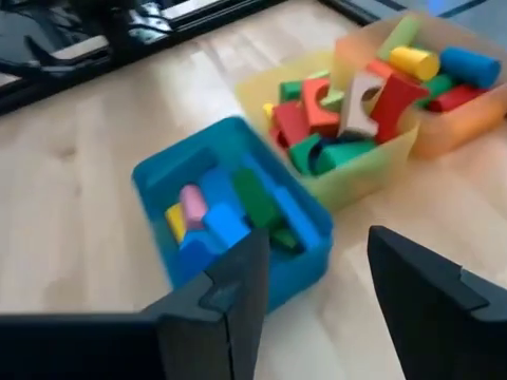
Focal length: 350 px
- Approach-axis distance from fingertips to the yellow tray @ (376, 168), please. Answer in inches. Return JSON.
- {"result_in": 8.2}
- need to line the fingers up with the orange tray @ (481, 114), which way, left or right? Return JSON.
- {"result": "right"}
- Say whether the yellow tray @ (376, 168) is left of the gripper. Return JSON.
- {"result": false}
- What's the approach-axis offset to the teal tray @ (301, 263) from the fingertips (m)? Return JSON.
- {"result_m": 0.125}
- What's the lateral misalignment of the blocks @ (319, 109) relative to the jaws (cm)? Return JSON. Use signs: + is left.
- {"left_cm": -2.7}
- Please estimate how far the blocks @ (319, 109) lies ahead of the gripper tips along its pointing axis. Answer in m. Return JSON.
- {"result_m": 0.293}
